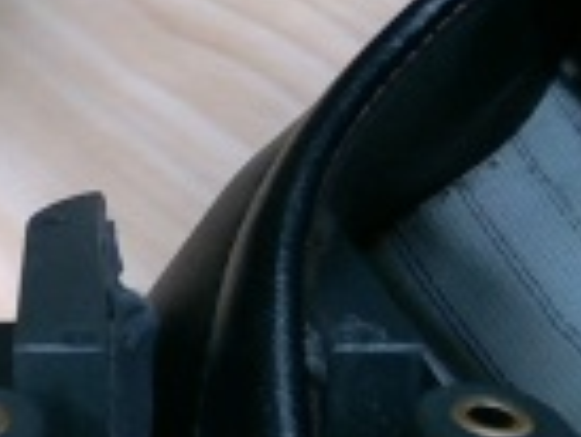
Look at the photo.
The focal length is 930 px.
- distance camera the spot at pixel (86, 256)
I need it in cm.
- 8.8 cm
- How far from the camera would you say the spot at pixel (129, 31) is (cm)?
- 25.2 cm
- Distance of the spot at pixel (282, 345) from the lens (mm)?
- 78 mm
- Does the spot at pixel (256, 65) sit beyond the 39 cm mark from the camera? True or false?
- false
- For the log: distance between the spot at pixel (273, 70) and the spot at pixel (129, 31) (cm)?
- 4.1 cm
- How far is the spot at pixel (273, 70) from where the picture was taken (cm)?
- 25.3 cm
